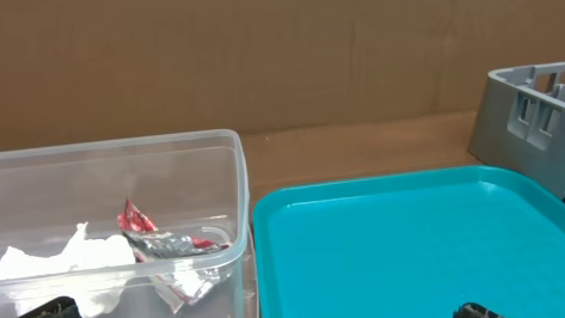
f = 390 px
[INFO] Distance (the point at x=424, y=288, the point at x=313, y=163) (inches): 9.6
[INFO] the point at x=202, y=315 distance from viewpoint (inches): 9.6
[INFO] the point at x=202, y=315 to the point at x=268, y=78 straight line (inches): 16.2
